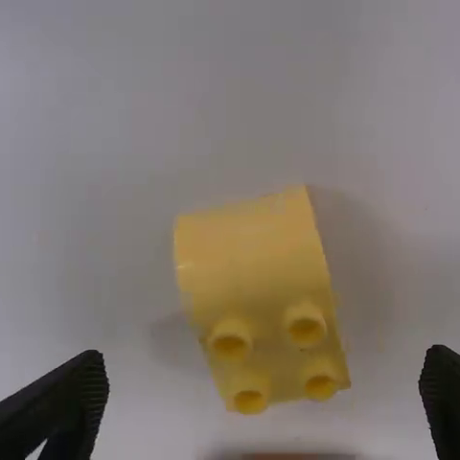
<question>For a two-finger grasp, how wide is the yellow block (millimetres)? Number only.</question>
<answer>31</answer>
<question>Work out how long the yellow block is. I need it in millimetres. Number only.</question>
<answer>50</answer>
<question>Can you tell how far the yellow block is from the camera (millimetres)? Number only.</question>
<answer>79</answer>
